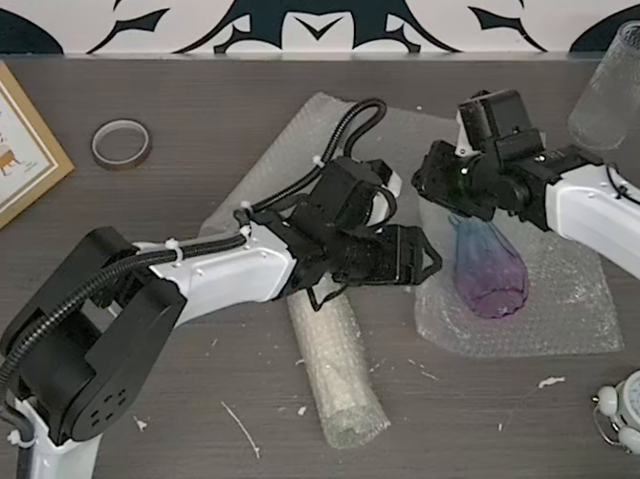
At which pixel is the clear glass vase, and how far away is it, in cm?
(605, 108), 109.0 cm
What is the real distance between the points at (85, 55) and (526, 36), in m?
0.767
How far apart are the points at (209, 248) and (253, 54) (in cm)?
70.1
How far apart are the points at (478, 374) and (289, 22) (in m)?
0.624
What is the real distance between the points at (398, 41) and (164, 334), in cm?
85.2
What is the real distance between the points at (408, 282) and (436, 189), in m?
0.111
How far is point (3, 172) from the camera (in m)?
1.009
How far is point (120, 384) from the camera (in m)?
0.502
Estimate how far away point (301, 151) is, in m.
1.009
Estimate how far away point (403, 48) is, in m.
1.270
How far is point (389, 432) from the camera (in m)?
0.830
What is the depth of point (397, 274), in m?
0.796
